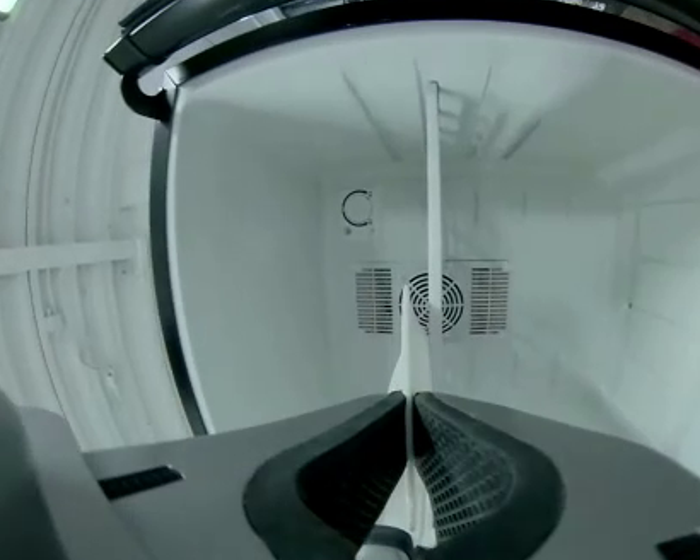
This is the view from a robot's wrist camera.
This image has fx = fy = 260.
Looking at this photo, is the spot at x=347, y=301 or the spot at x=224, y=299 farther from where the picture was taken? spot at x=347, y=301
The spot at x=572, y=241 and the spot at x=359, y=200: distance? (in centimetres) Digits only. 28.6
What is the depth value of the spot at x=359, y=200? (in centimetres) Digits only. 33.1
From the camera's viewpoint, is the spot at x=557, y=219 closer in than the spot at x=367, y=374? Yes
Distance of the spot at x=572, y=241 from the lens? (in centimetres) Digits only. 24.7
